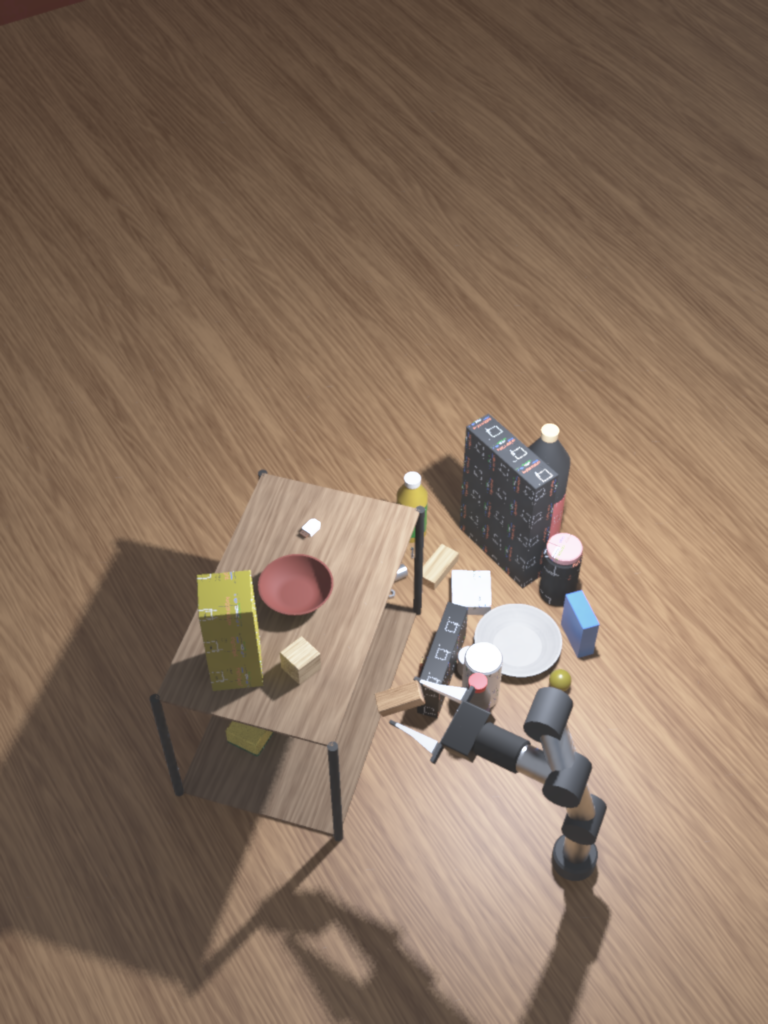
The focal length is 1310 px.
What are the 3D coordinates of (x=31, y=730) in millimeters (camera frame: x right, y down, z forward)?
(-611, 379, 2276)

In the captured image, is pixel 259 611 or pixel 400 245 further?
pixel 400 245

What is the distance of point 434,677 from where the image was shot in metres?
2.231

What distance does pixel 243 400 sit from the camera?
109.39 inches

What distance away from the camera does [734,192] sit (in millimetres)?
3223

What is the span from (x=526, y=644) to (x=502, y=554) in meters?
0.183

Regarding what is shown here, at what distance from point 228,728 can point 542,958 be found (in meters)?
0.634

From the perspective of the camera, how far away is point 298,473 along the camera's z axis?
2.648 metres

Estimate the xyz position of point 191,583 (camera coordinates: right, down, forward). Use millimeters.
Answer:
(-363, 135, 2475)

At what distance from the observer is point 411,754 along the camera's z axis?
88.35 inches

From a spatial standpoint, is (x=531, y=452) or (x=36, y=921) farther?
(x=531, y=452)

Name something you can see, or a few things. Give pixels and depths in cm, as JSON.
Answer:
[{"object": "cube", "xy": [300, 660], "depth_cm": 196.0}]

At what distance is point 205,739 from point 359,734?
0.265 m

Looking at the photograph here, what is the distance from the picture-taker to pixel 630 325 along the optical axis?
115.04 inches

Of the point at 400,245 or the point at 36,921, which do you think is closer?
the point at 36,921

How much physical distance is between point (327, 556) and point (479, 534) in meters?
0.453

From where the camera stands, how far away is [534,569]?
8.013ft

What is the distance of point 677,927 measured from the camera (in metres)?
2.050
